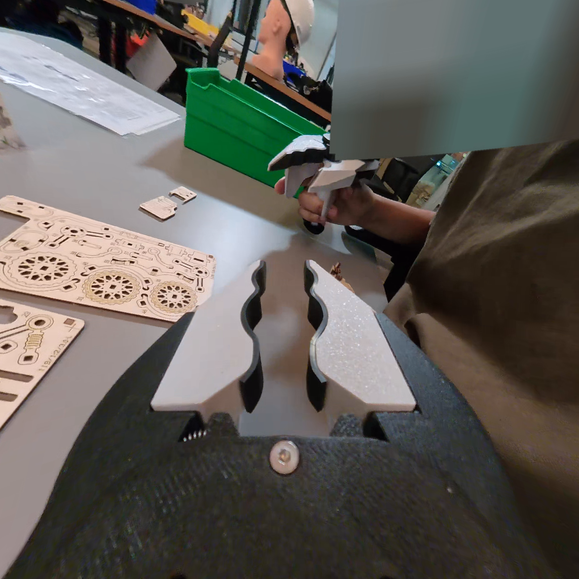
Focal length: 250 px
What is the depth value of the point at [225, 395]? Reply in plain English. Relative to the camera, the point at [225, 395] sits at a depth of 0.066 meters.
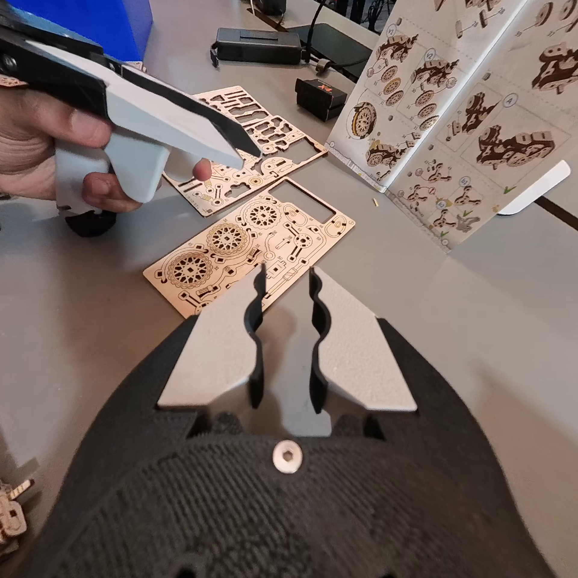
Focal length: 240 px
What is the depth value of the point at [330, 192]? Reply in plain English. Relative to the camera, the point at [330, 192] sits at a depth of 0.249 meters.
